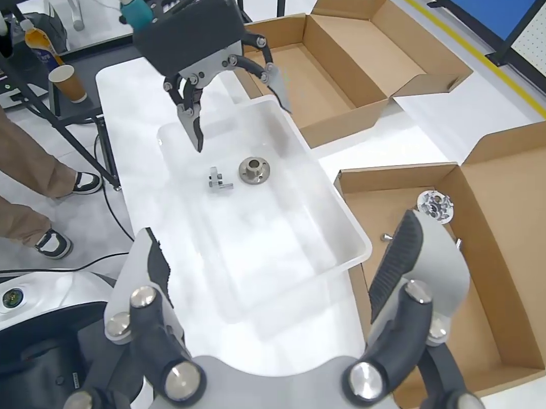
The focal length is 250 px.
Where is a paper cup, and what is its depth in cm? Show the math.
Position in the image: (63, 77)
Edges: (56, 68), (85, 98)
Size in pixels = sqrt((85 - 56)**2 + (98 - 68)**2) = 42 px
Real size ~ 11.8 cm
Depth = focal length * real size / size in pixels = 250 * 11.8 / 42 = 70.2 cm
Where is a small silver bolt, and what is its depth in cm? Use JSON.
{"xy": [143, 295], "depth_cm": 8.0}
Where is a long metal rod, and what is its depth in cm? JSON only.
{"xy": [36, 101], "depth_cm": 65.4}
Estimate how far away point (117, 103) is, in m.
0.486
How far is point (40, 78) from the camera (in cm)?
108.2
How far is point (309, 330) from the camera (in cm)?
34.7
